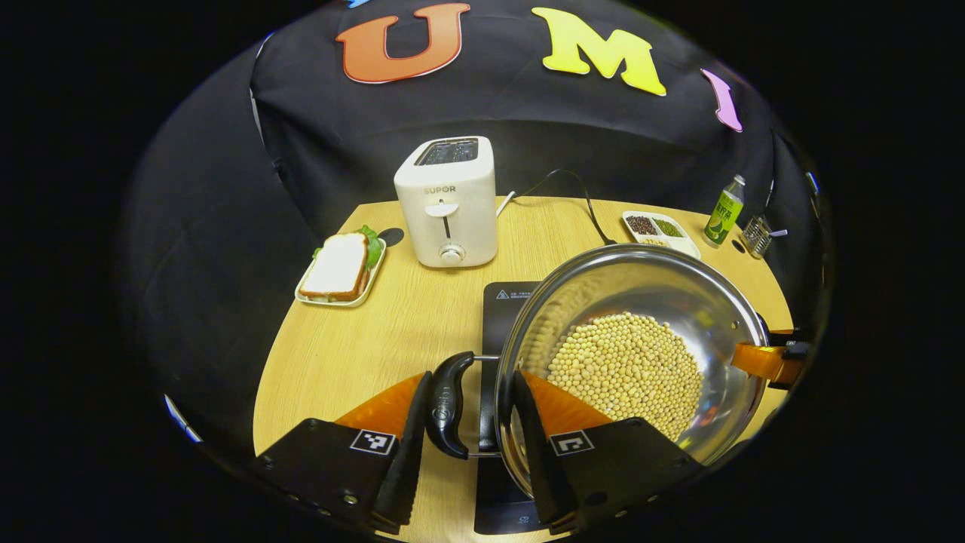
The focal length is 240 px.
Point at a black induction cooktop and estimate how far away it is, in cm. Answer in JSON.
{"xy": [502, 308], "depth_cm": 24.3}
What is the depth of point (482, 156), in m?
0.27
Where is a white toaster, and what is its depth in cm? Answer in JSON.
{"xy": [449, 200], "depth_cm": 25.3}
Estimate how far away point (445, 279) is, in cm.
33.5
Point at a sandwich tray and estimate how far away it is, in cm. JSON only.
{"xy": [339, 267], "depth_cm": 29.8}
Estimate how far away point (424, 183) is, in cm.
23.7
